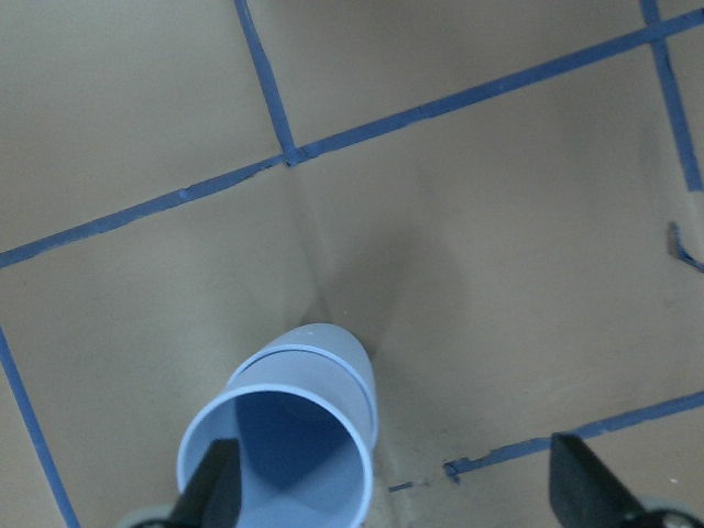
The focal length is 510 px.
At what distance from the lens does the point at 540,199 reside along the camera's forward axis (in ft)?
1.086

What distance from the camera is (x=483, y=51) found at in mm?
324

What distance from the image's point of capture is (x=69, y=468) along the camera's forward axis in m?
0.372

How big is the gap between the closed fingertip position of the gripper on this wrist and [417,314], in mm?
188

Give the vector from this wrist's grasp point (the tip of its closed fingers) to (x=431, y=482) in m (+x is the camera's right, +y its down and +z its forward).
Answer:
(0.040, 0.095, 0.196)

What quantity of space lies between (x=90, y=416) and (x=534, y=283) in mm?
327

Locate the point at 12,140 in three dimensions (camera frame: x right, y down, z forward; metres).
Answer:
(-0.239, -0.083, 0.349)

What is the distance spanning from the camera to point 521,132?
0.328 m

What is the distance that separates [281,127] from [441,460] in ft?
0.830

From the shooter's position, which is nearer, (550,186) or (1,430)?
(550,186)

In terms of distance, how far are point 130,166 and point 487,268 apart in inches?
9.89

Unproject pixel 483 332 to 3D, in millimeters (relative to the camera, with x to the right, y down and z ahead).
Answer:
(84, 49, 342)

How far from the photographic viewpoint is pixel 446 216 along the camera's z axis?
1.103 feet

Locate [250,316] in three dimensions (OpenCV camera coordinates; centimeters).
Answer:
(-7.5, 3.9, 35.2)

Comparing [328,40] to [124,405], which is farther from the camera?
[124,405]

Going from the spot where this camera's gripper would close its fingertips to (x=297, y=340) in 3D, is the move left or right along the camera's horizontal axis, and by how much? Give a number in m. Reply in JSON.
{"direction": "left", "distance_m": 0.043}

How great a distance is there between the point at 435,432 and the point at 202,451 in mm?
183

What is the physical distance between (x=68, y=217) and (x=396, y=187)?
0.747 feet

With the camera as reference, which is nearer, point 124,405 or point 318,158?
point 318,158

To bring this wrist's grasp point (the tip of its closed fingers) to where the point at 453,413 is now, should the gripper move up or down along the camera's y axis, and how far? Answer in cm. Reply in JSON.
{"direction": "down", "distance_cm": 4.5}

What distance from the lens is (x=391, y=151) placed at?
334 millimetres

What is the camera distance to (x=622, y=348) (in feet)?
1.106

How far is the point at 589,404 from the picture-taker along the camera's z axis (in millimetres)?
342

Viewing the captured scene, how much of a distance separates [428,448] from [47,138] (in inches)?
13.33

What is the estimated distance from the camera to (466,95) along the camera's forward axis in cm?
32.7
